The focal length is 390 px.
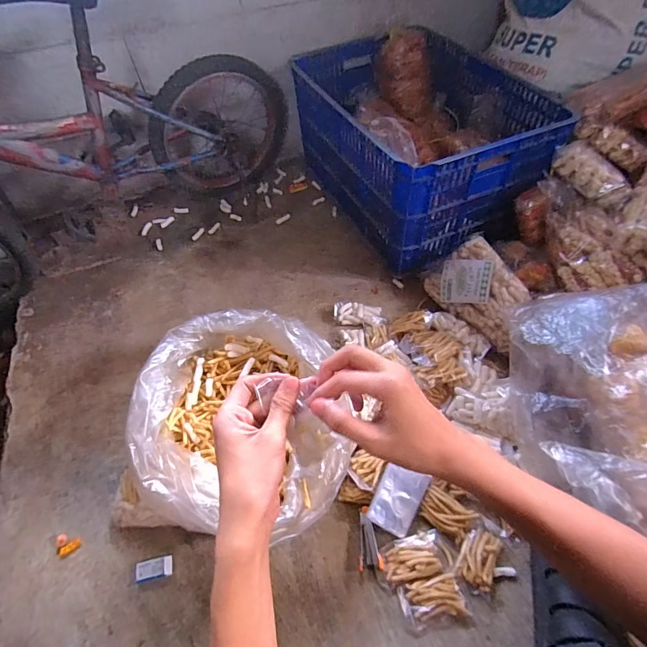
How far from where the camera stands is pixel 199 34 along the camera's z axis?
93.4 centimetres

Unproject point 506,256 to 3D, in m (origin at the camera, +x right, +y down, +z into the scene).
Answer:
(0.411, -0.149, 0.877)

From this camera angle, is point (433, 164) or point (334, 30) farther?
point (334, 30)

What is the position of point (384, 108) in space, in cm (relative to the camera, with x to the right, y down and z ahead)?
(17.1, -60.7, 110.6)

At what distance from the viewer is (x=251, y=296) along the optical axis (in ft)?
3.080

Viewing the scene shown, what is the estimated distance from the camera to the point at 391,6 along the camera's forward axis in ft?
3.378

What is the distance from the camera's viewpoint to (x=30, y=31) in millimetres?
814

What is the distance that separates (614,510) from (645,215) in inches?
20.45

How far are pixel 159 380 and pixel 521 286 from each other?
27.50 inches

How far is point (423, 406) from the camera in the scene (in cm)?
33.5

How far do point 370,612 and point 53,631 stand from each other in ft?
1.564

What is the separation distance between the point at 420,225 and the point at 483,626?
70.9 centimetres

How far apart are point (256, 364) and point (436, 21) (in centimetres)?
106.5

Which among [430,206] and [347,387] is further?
[430,206]

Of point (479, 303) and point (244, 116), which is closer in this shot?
point (479, 303)

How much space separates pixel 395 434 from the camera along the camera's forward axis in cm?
32.2

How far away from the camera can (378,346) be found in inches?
31.96

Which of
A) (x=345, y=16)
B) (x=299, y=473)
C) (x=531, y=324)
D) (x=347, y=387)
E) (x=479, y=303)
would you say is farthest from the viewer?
(x=345, y=16)

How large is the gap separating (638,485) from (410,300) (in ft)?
1.748

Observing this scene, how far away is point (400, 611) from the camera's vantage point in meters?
0.587

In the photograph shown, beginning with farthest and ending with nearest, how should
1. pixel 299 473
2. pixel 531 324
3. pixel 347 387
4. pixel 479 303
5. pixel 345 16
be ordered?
pixel 345 16 > pixel 479 303 > pixel 531 324 > pixel 299 473 > pixel 347 387

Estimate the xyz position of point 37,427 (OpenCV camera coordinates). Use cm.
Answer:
(-55.8, 20.4, 76.4)

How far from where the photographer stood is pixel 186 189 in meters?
1.157
